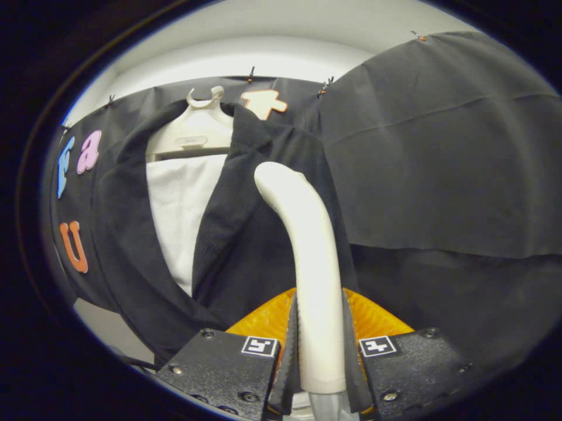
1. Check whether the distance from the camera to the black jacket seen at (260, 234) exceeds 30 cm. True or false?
false
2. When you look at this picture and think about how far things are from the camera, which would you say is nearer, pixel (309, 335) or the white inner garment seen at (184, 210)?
pixel (309, 335)
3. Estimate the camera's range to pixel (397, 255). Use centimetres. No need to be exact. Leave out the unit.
38
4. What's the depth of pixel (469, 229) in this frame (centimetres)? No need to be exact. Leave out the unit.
21
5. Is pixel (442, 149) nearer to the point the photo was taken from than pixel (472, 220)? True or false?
false
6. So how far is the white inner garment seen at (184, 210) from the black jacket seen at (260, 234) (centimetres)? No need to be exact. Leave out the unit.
9
